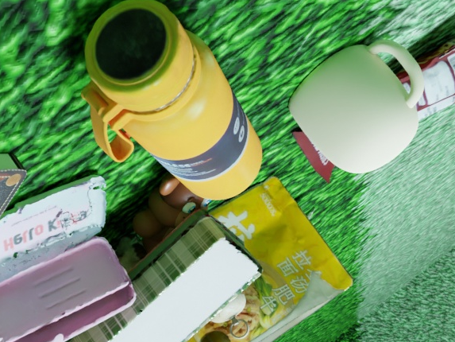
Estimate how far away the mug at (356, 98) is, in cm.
69.1
